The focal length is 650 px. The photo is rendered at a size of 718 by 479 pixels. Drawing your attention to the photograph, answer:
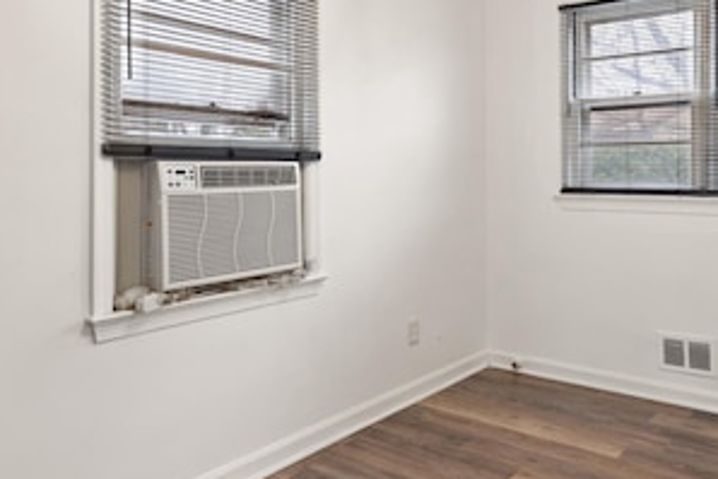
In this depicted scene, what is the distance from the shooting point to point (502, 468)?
8.65ft

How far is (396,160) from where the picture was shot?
10.6ft

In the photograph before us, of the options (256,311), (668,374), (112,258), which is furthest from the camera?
(668,374)

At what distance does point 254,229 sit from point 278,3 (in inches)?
36.4

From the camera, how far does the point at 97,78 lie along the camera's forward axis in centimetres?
214

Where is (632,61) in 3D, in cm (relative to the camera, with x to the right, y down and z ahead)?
(145, -94, 319)

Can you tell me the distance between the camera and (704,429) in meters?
2.83

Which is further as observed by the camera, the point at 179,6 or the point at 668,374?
the point at 668,374

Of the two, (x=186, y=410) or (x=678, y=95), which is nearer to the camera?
(x=186, y=410)

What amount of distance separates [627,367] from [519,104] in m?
1.57

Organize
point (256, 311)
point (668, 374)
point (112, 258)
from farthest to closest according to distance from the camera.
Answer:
point (668, 374) → point (256, 311) → point (112, 258)

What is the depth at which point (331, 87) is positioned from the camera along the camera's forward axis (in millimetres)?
2872

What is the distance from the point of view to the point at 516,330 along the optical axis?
378 cm

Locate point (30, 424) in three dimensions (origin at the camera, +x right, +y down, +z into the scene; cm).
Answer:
(-92, 52, 211)

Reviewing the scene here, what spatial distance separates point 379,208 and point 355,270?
1.08ft

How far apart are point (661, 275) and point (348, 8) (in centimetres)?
203

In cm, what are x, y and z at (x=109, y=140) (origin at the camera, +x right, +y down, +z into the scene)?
(-76, -32, 218)

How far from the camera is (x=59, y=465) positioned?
217cm

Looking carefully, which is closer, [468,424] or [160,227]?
[160,227]

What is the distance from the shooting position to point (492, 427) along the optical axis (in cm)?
304

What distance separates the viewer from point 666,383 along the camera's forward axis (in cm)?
317

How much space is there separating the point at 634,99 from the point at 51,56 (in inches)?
103

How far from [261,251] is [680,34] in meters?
2.28
